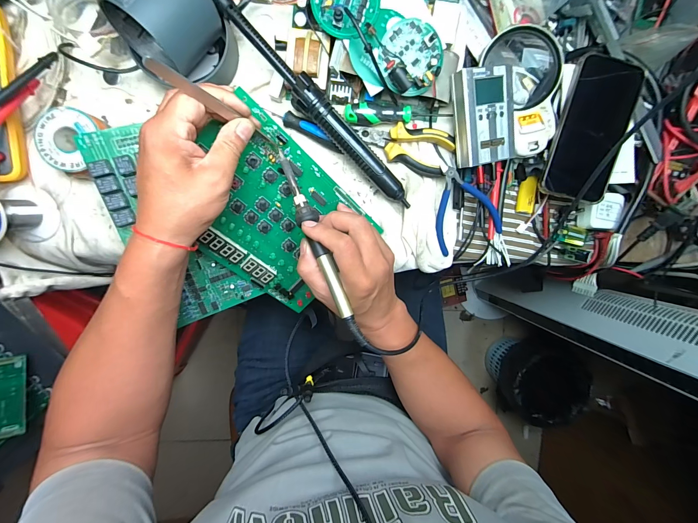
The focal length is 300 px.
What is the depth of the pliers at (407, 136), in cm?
37.2
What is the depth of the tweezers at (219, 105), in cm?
25.5
